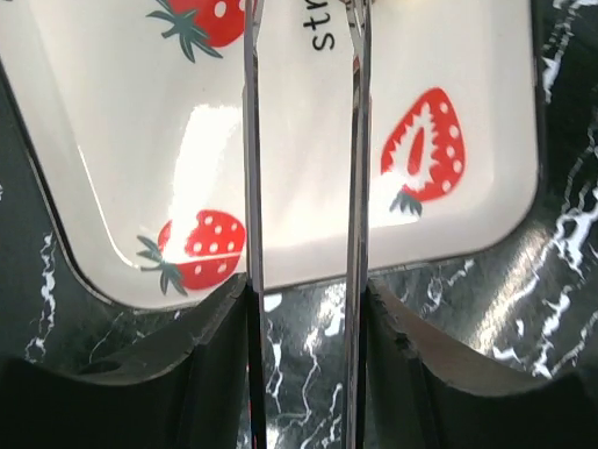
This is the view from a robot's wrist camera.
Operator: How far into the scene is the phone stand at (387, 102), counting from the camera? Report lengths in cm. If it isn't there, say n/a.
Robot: n/a
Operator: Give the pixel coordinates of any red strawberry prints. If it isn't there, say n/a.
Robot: (427, 152)
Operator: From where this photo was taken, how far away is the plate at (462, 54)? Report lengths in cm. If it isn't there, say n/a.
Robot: Around 22.7 centimeters.
